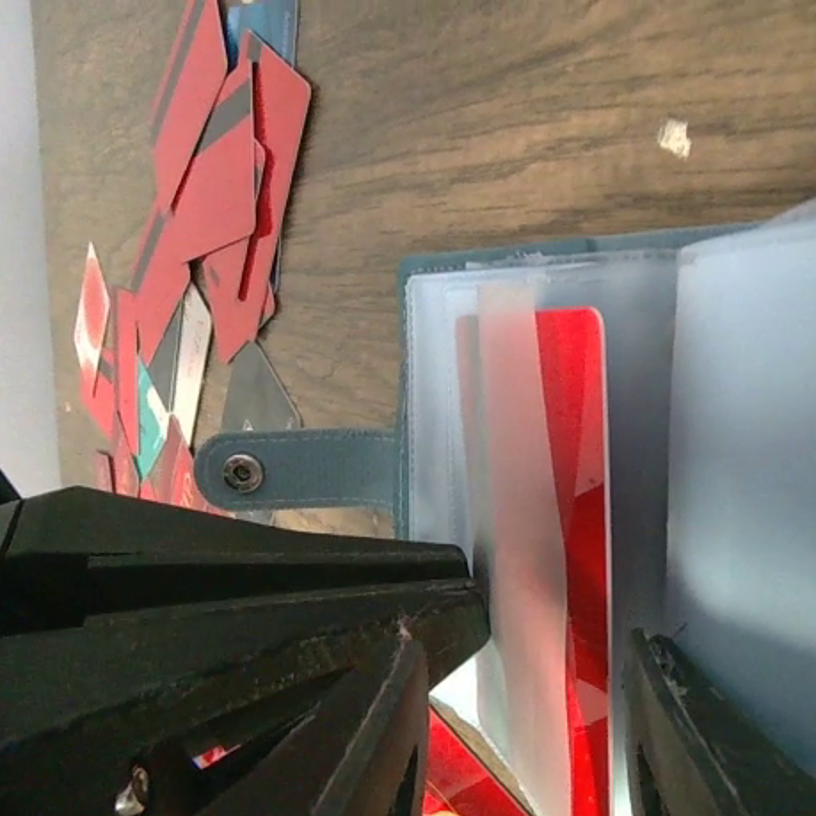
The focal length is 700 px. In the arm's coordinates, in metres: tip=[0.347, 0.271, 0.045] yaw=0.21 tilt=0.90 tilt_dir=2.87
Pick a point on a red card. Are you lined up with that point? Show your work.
Red card: at (571, 409)
Going straight down, the gripper lands at: (583, 655)
Error right in the image: about -0.001 m
Error up in the image: about 0.036 m
Image right, in the arm's axes = (cos(yaw), sin(yaw)) = (cos(0.21), sin(0.21)) = (0.978, 0.208)
Image up, in the arm's axes = (-sin(yaw), cos(yaw)) = (-0.208, 0.978)
Move = error right * image right + error up * image up = -0.001 * (0.978, 0.208) + 0.036 * (-0.208, 0.978) = (-0.008, 0.035) m
Target = tip + move = (0.347, 0.271) + (-0.008, 0.035) = (0.339, 0.306) m
Length of the move = sqrt((-0.008)^2 + 0.035^2) = 0.036 m
Lined up (within 0.02 m)? 0.036 >= 0.02, so no
